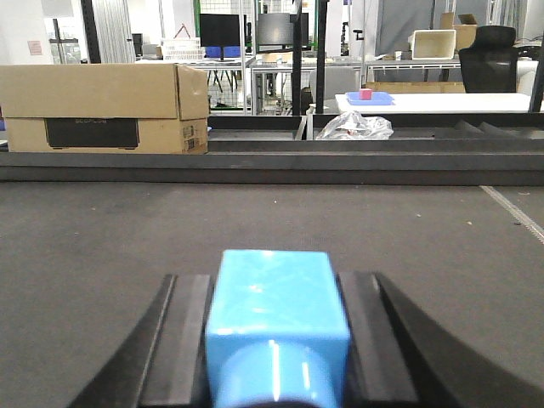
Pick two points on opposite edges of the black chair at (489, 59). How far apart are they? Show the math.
Actual size ≈ 35.8 cm
Edge pixels: (459, 59), (517, 59)
Size in the image = 517 − 459 = 58 px
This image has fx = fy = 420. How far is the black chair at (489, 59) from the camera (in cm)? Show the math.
Distance = focal length × actual size / size in the image = 420 × 35.8 / 58 = 259.2 cm
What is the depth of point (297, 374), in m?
0.08
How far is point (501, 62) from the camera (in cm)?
257.6
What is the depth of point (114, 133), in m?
1.04
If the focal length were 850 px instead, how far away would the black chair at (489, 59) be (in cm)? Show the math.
Distance = focal length × actual size / size in the image = 850 × 35.8 / 58 = 524.7 cm
